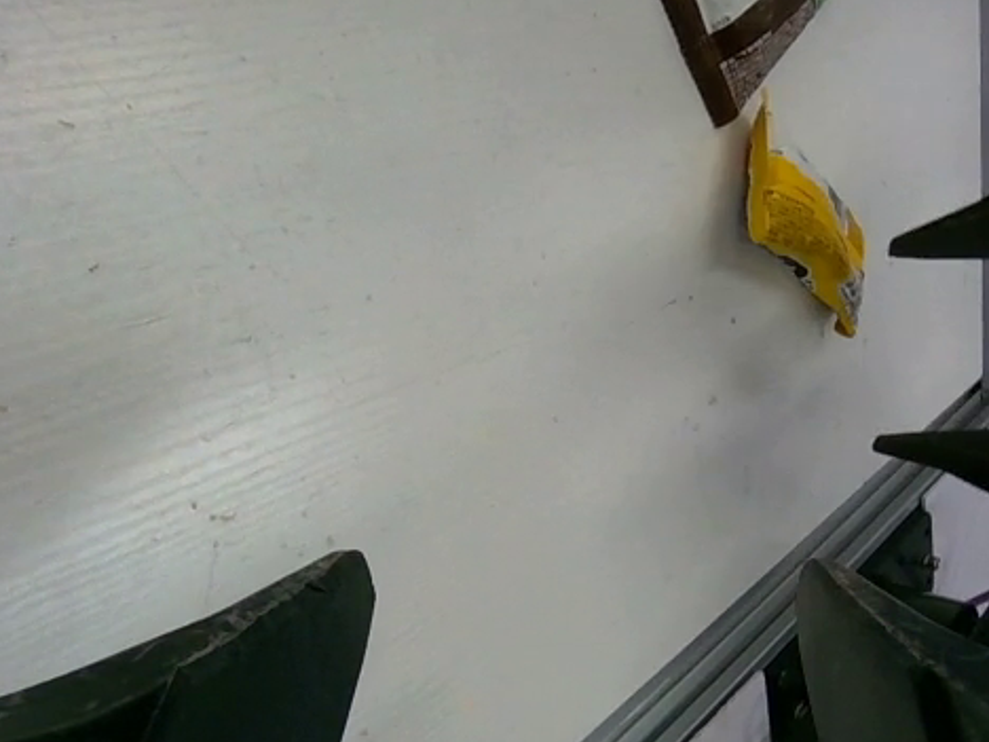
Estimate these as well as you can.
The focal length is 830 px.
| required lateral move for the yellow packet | Right |
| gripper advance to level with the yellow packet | 9.0 inches |
